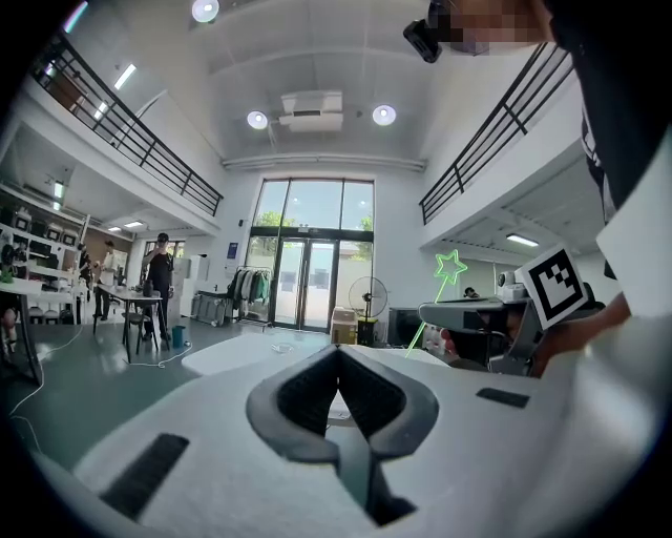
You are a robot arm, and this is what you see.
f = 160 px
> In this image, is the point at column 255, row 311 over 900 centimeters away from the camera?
No.
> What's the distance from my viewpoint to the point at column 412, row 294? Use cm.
About 387.8 centimeters.
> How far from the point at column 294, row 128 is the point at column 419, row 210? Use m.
About 4.325 meters.
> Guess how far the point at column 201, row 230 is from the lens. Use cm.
About 373.2 centimeters.
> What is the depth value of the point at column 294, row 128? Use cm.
About 356.6 centimeters.
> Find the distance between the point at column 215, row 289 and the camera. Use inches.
About 153.6 inches.
